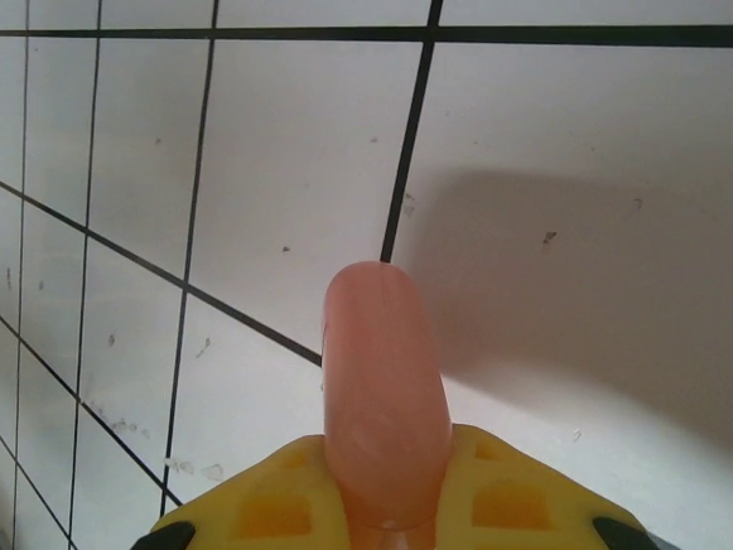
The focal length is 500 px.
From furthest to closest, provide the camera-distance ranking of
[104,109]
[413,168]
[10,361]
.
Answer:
[10,361] → [104,109] → [413,168]

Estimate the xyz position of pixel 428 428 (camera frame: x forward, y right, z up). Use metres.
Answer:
(0.079, 0.010, -0.024)

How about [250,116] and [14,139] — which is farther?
[14,139]

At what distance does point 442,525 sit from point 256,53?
164mm

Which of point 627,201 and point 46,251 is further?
point 46,251

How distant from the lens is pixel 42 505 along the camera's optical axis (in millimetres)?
345

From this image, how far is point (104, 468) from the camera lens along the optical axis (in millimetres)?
277

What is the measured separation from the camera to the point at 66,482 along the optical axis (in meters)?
0.31

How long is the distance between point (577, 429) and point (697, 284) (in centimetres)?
4.1

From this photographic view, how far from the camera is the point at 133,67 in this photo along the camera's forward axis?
229mm

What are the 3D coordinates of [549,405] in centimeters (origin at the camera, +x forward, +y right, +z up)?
(11.5, 4.3, -3.1)

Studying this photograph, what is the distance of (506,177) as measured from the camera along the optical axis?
11.9cm

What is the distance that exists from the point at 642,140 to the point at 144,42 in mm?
211

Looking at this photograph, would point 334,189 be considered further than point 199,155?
No

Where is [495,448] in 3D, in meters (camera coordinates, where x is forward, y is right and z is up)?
(0.081, 0.021, -0.029)

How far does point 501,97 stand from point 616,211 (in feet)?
0.13

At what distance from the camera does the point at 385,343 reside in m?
0.09

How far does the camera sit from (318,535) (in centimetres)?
6.0

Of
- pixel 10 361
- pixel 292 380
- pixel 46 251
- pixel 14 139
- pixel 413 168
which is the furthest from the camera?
pixel 10 361

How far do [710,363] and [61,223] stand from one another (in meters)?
0.32

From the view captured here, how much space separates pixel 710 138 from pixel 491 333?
61 mm

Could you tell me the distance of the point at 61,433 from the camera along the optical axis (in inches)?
12.34

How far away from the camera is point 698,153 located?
0.09 m
